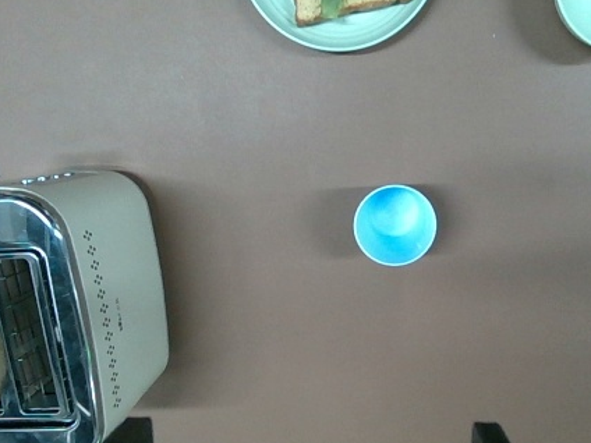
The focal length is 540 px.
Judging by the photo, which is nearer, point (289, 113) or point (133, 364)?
point (133, 364)

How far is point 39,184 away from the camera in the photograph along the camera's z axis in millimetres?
477

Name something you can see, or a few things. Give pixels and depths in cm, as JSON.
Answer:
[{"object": "sky-blue cup", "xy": [395, 224], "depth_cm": 57.7}, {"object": "toaster", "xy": [38, 311], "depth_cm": 48.1}]

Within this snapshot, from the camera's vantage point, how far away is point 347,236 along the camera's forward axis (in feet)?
1.947

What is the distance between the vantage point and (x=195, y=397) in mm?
659

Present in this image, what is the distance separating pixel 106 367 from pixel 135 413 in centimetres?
21.5

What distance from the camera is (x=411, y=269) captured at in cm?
58.9

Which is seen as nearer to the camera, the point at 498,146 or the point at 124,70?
the point at 498,146

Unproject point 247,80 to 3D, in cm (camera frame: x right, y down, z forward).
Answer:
(-4.9, -14.7, 57.8)

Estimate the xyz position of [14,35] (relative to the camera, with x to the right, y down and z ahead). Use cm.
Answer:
(-29.5, -19.6, 60.8)

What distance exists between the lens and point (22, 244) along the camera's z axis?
0.453 meters

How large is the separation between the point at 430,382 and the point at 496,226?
0.197 metres

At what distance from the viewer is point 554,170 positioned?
54.6 cm

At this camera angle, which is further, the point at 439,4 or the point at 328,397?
the point at 328,397

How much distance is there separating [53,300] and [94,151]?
0.698 ft

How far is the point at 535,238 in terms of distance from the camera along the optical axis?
56.1 centimetres

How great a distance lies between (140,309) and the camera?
55.7cm

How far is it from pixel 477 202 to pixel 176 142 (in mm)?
331
